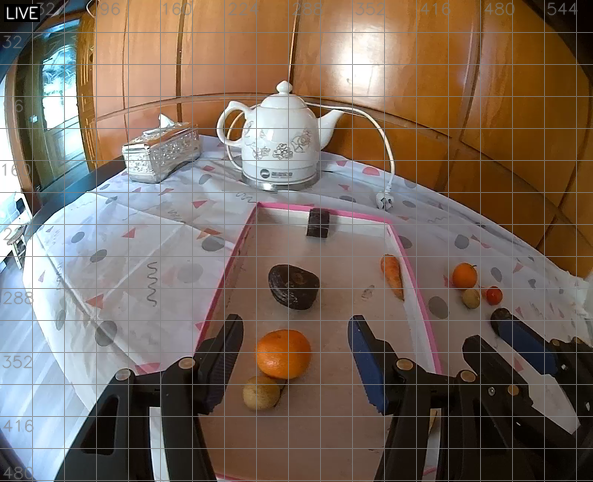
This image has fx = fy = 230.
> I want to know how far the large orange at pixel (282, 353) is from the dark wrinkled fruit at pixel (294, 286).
6.6 cm
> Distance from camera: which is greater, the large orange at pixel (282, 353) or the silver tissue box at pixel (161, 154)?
The silver tissue box
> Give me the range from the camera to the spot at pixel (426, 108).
33.0 cm
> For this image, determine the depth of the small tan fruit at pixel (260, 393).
12.8 cm
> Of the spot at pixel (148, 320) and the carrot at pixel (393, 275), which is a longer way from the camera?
The carrot at pixel (393, 275)
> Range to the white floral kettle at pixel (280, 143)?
32.8 cm
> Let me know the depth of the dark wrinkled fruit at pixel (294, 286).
19.3 cm
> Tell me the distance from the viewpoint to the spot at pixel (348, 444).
11.9 cm
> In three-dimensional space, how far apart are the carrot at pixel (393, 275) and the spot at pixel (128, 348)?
27.6 cm
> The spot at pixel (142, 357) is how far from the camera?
15.0 cm
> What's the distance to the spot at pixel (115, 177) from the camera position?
43.5 cm
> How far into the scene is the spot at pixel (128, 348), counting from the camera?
15.2 cm
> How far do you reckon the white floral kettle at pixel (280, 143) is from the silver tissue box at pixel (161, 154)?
26.0 cm
